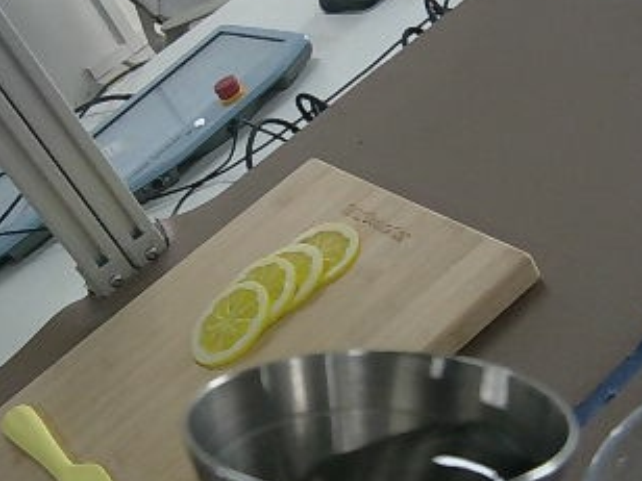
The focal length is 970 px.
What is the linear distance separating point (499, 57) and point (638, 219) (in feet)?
0.803

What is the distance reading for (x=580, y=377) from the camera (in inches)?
18.07

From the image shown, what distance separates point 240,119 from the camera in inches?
43.00

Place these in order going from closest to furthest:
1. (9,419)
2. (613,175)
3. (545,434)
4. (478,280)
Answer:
1. (545,434)
2. (478,280)
3. (613,175)
4. (9,419)

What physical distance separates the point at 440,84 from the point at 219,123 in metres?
0.396

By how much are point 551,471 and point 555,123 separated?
0.493 m

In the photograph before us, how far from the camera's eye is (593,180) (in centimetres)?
56.8

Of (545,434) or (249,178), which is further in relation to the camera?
(249,178)

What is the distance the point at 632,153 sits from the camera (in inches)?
22.40

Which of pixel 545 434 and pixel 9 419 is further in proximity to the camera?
pixel 9 419

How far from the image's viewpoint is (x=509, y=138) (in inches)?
25.21

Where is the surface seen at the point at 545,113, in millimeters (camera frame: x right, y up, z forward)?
(148, 84, 645)

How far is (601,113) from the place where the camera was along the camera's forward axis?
615 millimetres

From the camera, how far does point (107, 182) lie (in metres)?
0.690

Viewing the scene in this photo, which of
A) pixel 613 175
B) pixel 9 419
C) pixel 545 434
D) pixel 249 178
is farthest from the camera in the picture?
pixel 249 178

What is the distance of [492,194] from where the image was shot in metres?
0.603

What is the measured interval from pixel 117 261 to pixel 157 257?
30 mm

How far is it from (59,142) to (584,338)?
37.9 centimetres

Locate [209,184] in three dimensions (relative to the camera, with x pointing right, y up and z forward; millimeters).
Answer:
(-118, 60, 1024)

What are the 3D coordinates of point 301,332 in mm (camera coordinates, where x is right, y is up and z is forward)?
(-11, -53, 556)

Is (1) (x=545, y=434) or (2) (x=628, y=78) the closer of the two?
(1) (x=545, y=434)

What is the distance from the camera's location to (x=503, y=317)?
20.20 inches

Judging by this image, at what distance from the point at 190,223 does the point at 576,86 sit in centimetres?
29.9
